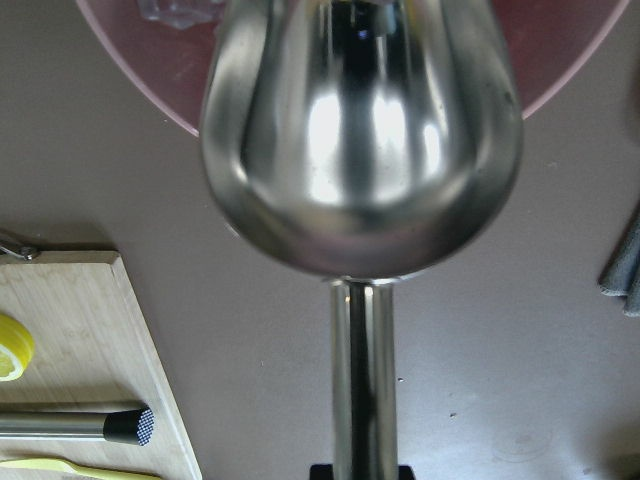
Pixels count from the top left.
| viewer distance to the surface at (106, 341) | 38 centimeters. |
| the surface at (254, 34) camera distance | 11 centimeters. |
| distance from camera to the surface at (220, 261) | 35 centimeters. |
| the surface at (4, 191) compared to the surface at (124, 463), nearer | The surface at (4, 191). |
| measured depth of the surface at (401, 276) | 12 centimeters. |
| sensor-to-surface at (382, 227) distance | 11 centimeters. |
